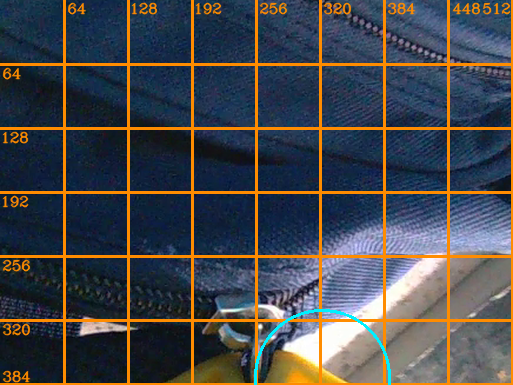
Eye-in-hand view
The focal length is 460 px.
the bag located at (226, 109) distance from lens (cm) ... 9.7
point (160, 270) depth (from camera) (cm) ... 8.6
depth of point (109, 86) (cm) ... 9.2
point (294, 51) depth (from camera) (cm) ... 9.8
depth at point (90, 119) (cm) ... 9.7
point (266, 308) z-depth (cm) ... 8.7
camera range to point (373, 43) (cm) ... 9.8
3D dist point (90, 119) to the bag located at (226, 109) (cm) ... 2.9
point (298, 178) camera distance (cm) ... 9.5
